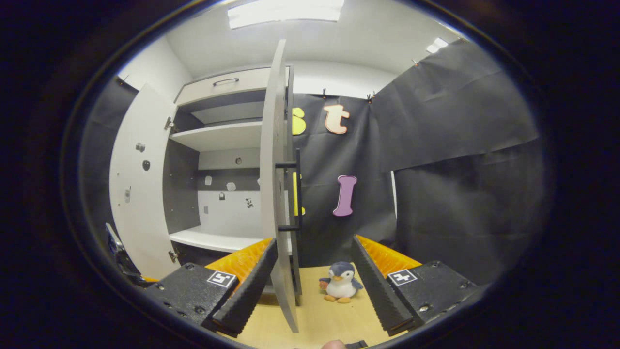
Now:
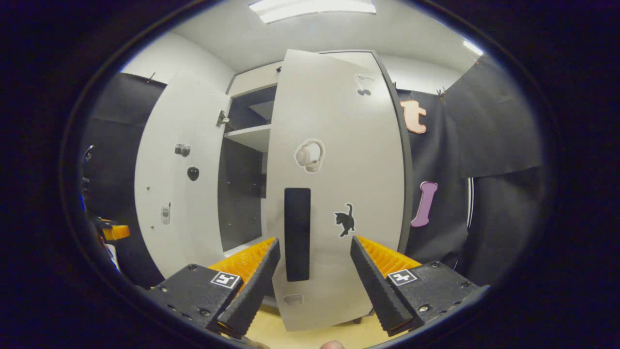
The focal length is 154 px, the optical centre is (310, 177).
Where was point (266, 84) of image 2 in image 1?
[207, 95]
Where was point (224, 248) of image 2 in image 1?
[169, 231]
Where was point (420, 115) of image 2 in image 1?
[343, 118]
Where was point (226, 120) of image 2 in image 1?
[172, 124]
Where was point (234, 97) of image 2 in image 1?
[180, 106]
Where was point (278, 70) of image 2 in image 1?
[213, 84]
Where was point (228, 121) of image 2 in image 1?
[173, 126]
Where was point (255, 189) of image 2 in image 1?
[192, 182]
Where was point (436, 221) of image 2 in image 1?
[361, 212]
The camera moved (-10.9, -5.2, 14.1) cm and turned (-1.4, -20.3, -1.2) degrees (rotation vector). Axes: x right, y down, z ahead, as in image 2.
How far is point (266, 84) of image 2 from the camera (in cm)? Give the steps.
Same point in image 1: (207, 95)
Lens distortion: too large to triangulate
Estimated depth ≈ 37.1 cm
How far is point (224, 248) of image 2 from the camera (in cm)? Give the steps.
Same point in image 1: (169, 231)
Lens distortion: too large to triangulate
Estimated depth ≈ 41.0 cm
